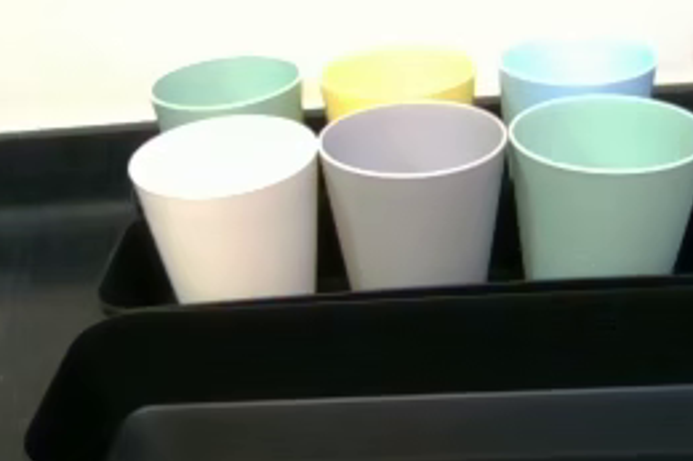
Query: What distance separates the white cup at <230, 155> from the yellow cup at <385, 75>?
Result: 10.8 centimetres or so.
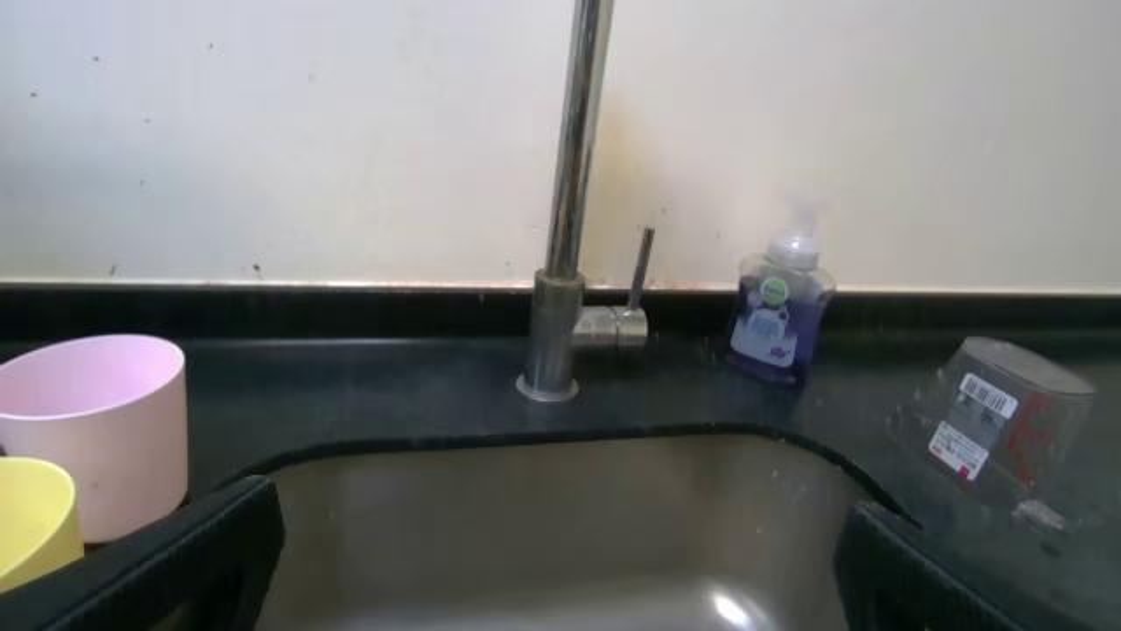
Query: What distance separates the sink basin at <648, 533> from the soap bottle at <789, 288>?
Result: 23.5 centimetres or so.
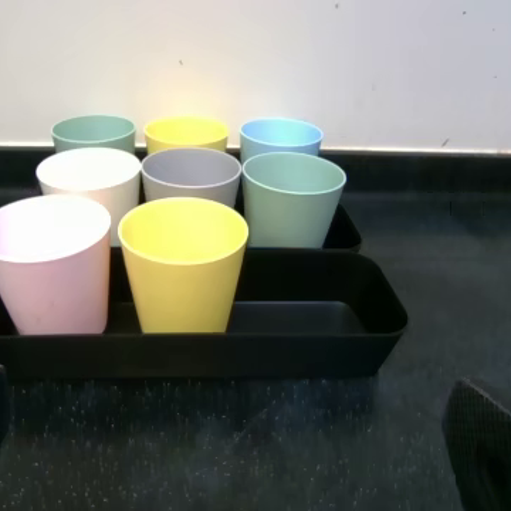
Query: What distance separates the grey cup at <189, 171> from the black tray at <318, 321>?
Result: 15.6 centimetres or so.
